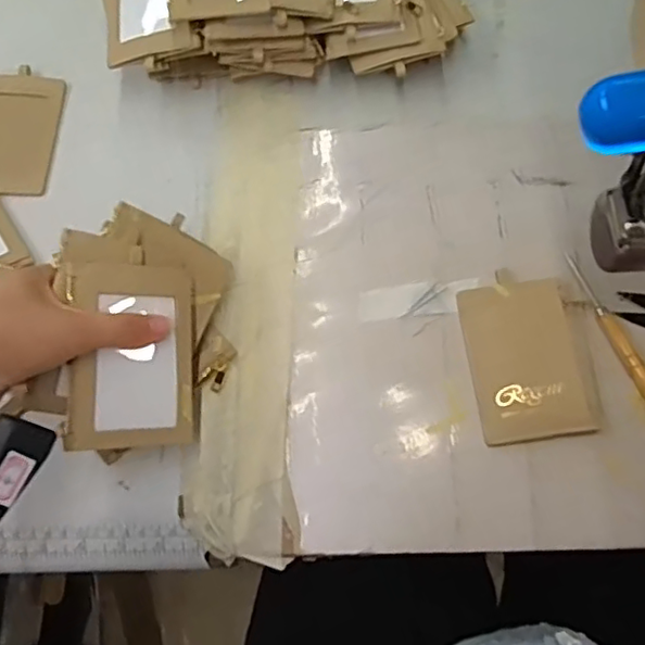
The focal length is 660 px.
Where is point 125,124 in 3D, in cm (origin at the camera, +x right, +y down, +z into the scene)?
(-15.8, -16.0, 52.3)

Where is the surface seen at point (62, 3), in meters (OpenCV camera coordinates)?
(-0.228, -0.280, 0.567)

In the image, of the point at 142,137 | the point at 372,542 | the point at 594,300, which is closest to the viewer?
the point at 372,542

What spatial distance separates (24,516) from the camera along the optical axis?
0.428 m

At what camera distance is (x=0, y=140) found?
51.3 cm

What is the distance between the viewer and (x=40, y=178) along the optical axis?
50.5 cm

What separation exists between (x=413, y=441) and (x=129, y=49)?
0.354 meters

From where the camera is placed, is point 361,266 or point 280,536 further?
point 361,266

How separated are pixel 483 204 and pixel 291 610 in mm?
356

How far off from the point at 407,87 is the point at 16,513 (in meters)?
0.430

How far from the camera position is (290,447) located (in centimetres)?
44.1

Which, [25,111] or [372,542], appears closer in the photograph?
[372,542]

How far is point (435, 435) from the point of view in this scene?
1.447 feet

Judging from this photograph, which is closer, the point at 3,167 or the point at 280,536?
the point at 280,536

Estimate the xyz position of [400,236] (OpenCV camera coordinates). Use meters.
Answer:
(0.058, -0.066, 0.490)

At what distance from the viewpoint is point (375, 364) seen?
18.01 inches

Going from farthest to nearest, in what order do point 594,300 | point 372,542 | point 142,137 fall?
point 142,137, point 594,300, point 372,542

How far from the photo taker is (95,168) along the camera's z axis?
1.674ft

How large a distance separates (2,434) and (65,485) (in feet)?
0.313

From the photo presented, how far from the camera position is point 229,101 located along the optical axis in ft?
1.760

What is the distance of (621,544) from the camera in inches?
16.55

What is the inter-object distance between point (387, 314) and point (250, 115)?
0.675ft

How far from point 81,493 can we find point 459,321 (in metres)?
0.276
